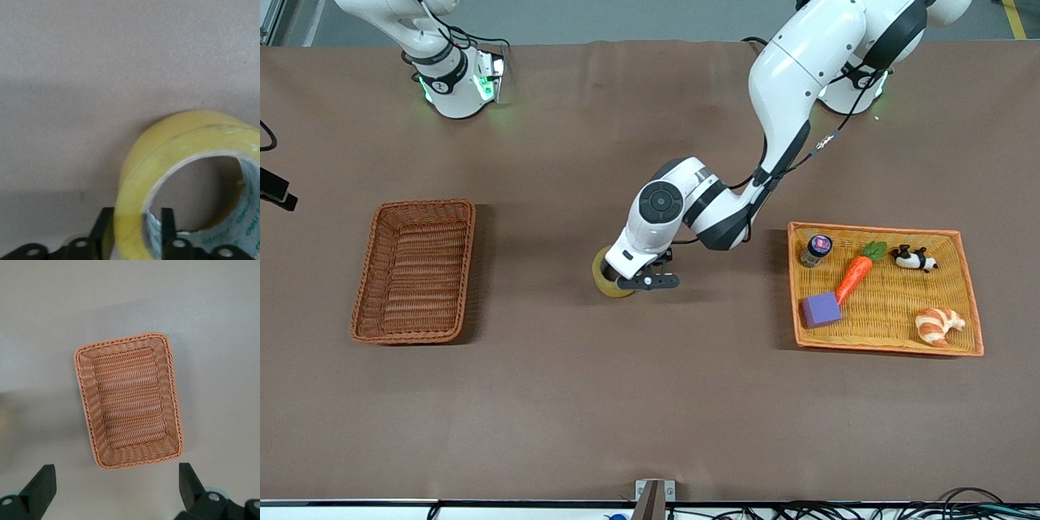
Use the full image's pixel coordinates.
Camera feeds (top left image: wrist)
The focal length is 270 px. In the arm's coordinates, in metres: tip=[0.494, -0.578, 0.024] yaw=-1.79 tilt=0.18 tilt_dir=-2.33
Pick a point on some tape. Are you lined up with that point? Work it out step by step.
Tape: pixel (207, 172)
Where the gripper would land: (136, 234)
Error right in the picture ~ 0.052 m
Error up in the picture ~ 0.029 m
Picture right, in the arm's axes = (cos(yaw), sin(yaw)) = (cos(-1.79), sin(-1.79)) = (-0.217, -0.976)
Picture up, in the arm's axes = (-sin(yaw), cos(yaw)) = (0.976, -0.217)
Move = error right * picture right + error up * picture up = 0.052 * (-0.217, -0.976) + 0.029 * (0.976, -0.217) = (0.017, -0.057) m
New position = tip + move = (0.494, -0.578) + (0.017, -0.057) = (0.511, -0.635) m
Length of the move = sqrt(0.017**2 + (-0.057)**2) = 0.059 m
Lined up (within 0.02 m)? 0.059 >= 0.02, so no
